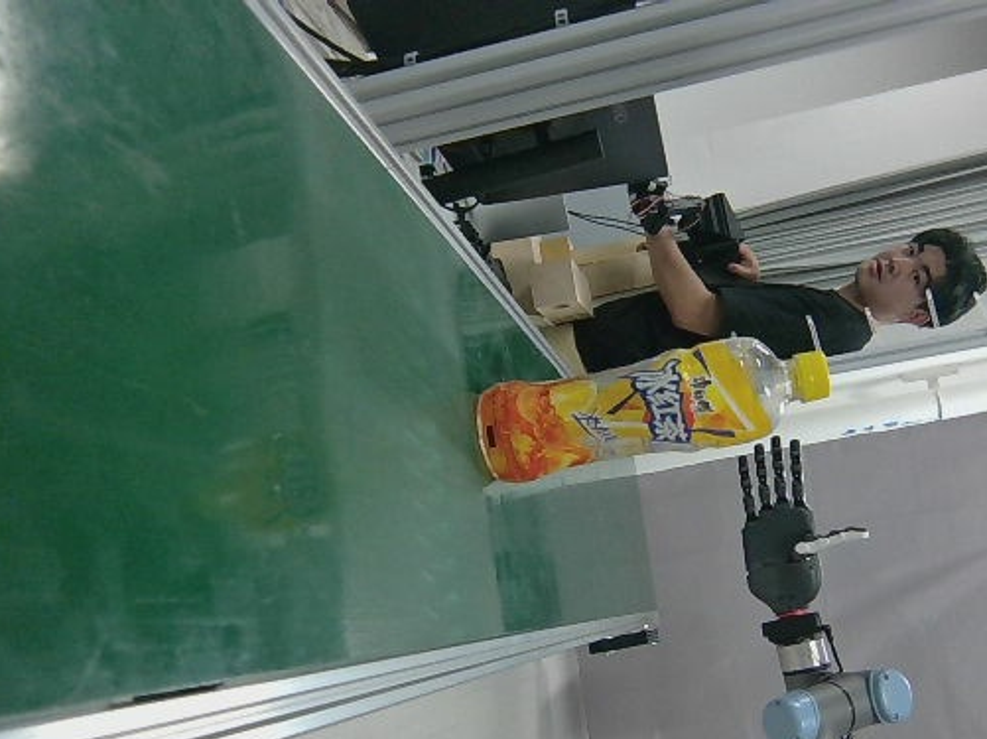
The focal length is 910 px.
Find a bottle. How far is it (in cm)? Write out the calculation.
Location: (723, 393)
Opposite edges: (646, 362), (661, 447)
Span in pixels = √((661 − 646)² + (447 − 362)²) = 86 px
Actual span ≈ 5.5 cm
Depth = focal length × actual span ÷ span in pixels = 910 × 5.5 ÷ 86 = 58.2 cm
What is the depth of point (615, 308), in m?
2.013
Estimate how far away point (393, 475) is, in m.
0.397
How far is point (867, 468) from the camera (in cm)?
169.0
